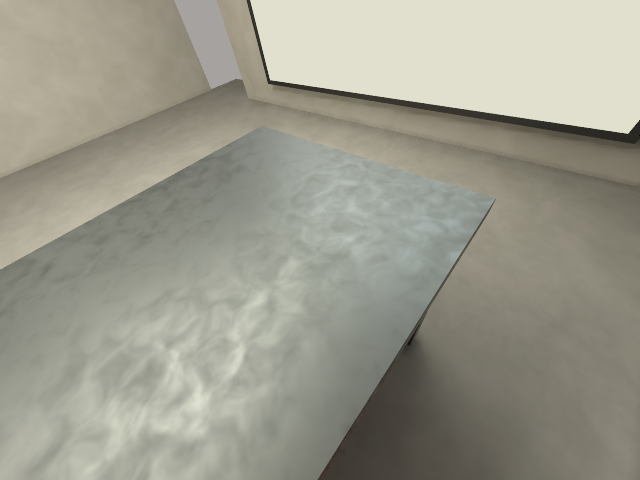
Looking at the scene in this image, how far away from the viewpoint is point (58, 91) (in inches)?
122.08

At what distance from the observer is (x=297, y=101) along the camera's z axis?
3155 millimetres

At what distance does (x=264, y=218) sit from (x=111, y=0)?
4.657 meters

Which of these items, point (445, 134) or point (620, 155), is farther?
point (445, 134)

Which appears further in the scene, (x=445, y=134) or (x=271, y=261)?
(x=445, y=134)

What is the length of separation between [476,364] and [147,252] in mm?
1314

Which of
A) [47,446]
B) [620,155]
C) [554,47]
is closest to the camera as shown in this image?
[47,446]

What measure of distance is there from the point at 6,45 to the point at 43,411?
4.537 metres

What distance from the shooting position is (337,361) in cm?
38.4

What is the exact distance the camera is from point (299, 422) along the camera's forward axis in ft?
1.111

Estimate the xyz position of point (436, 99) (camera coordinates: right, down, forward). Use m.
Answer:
(0.952, -1.149, 1.968)

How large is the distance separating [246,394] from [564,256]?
1.766 meters

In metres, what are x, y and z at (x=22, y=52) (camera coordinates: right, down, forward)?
(-3.439, -2.167, 2.782)

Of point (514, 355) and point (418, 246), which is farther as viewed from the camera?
point (514, 355)

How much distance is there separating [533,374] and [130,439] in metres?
1.368

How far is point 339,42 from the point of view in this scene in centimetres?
220.3

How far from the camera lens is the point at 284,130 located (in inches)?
113.17

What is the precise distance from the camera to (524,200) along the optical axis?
1.646 metres

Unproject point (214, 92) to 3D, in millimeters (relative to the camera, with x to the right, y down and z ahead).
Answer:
(-1877, -2624, 4282)

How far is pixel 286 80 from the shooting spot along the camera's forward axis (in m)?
2.919

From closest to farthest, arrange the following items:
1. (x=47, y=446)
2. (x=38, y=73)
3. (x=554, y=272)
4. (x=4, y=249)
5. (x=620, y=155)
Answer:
(x=47, y=446) < (x=554, y=272) < (x=620, y=155) < (x=4, y=249) < (x=38, y=73)

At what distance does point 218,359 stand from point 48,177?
13.347 ft

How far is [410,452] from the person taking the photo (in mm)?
901
